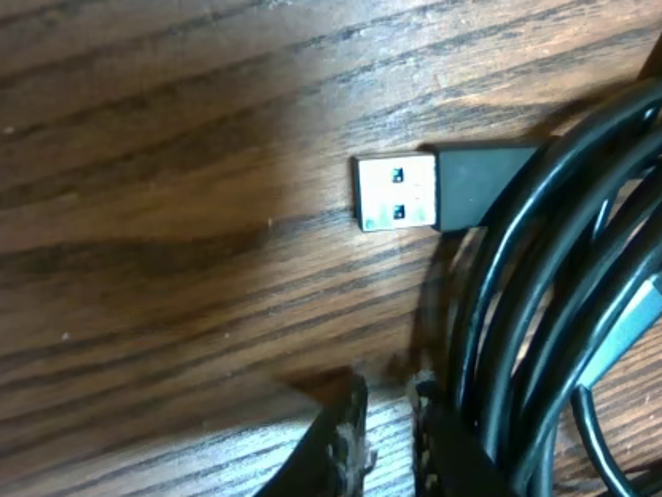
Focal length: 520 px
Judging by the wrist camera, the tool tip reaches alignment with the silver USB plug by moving up.
